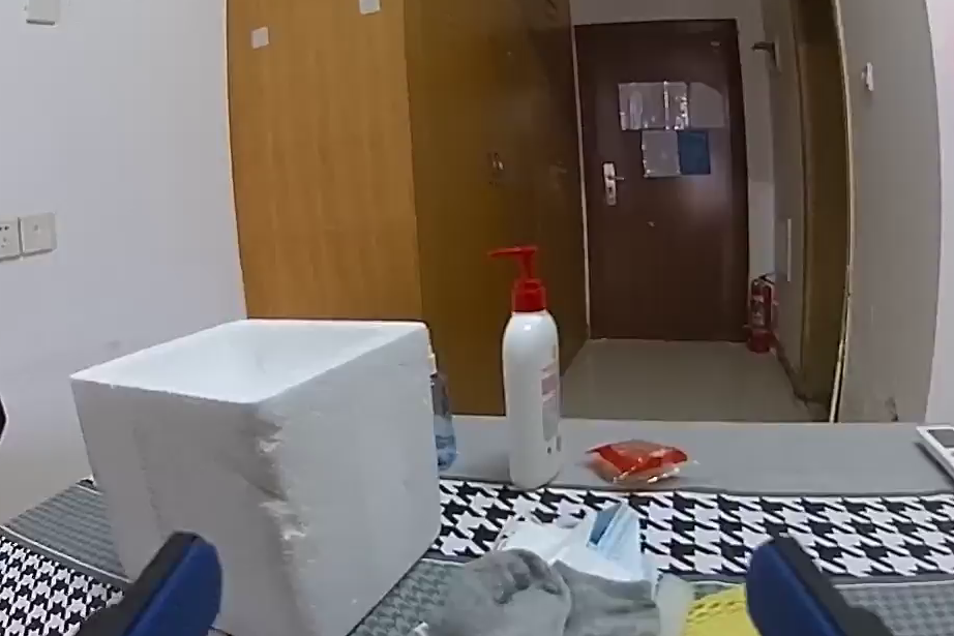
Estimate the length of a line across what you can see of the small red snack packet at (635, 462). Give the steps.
Actual span: about 8.5 cm
Edges: (592, 466), (688, 458)
Apparent span = sqrt((688 - 592)^2 + (466 - 458)^2) = 96 px
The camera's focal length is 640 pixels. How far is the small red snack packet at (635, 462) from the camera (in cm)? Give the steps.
Depth = focal length * actual span / apparent span = 640 * 8.5 / 96 = 56.7 cm
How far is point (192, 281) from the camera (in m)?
1.618
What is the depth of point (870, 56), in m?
1.445
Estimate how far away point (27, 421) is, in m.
1.112
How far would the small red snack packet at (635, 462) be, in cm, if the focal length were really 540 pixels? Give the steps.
Depth = focal length * actual span / apparent span = 540 * 8.5 / 96 = 47.8 cm
